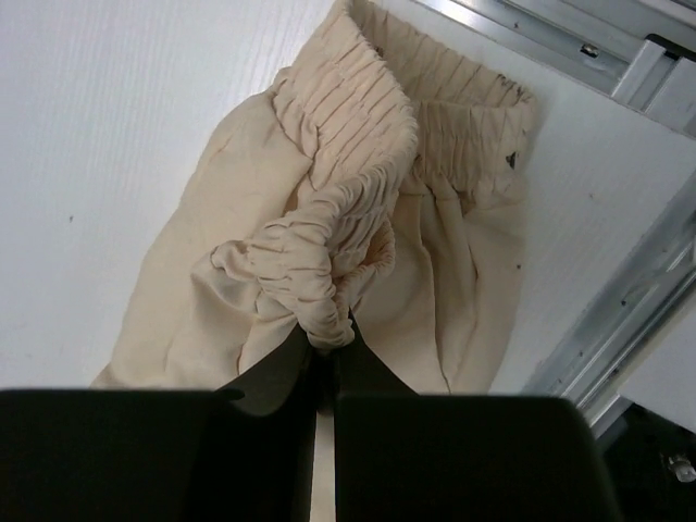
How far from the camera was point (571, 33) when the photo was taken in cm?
20.1

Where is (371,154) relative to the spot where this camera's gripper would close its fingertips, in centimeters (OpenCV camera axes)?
(1.5, -5.7, 0.5)

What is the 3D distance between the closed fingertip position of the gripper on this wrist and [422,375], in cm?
10.2

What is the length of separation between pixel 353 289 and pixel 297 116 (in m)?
0.083

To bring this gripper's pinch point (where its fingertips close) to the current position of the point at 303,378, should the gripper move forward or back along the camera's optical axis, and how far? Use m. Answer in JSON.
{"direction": "back", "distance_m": 0.063}

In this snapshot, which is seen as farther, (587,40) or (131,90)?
(131,90)

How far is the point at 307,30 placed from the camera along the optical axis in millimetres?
206

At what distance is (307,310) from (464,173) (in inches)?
4.99

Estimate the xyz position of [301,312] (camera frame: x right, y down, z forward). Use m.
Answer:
(-0.012, 0.012, 0.113)

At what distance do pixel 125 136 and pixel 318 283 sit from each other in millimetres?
191

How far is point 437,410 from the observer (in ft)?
0.107

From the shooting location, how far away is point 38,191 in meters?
0.265

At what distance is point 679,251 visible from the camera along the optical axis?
0.724 feet

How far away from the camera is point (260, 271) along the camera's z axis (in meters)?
0.121

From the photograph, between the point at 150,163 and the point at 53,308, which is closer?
the point at 150,163

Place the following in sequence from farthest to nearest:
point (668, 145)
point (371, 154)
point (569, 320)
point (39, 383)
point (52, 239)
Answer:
1. point (39, 383)
2. point (52, 239)
3. point (569, 320)
4. point (668, 145)
5. point (371, 154)

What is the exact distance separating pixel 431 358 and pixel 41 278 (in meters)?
0.264

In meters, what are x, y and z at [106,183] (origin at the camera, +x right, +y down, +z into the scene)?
(-0.146, -0.051, 0.254)

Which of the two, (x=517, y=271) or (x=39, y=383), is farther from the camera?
(x=39, y=383)

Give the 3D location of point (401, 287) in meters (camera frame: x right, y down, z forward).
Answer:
(0.026, 0.010, 0.210)

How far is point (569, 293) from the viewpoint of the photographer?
8.88 inches

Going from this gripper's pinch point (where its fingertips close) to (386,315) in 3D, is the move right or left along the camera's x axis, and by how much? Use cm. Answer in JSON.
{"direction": "right", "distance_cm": 2.5}

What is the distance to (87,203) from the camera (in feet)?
0.856

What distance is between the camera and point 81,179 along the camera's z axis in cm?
25.6

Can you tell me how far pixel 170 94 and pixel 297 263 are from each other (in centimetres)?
16.7

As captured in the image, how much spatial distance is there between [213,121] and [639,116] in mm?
210

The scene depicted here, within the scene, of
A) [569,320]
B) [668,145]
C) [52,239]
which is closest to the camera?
[668,145]
